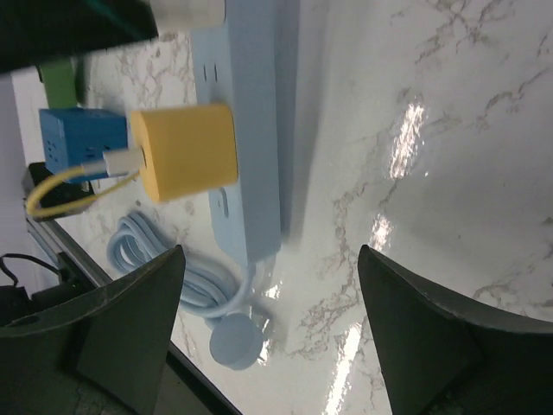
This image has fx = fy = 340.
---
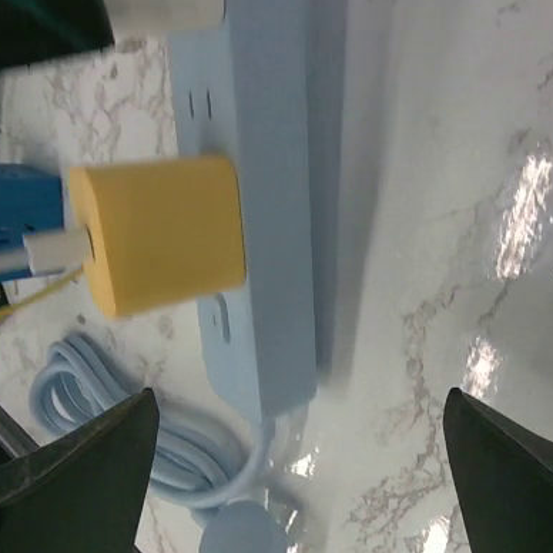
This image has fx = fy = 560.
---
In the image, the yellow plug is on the left.
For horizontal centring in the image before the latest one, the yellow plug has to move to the right.
